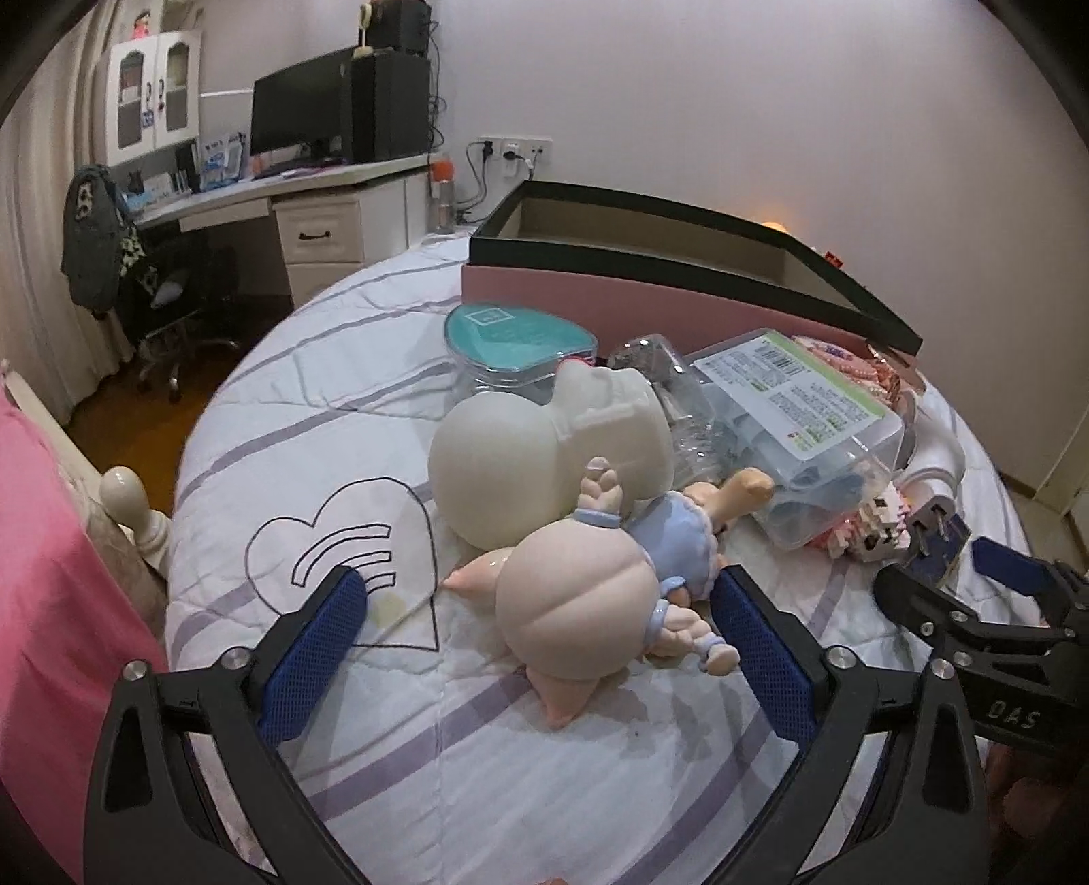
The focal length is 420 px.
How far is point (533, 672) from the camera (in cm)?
8.7
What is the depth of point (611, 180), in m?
1.136
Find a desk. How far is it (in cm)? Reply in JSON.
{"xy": [305, 205], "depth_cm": 85.4}
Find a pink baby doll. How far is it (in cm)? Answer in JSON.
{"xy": [585, 606], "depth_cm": 7.9}
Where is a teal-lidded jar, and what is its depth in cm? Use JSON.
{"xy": [516, 341], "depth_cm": 14.9}
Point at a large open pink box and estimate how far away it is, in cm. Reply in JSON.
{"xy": [653, 300], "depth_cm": 18.1}
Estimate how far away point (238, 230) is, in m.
1.485
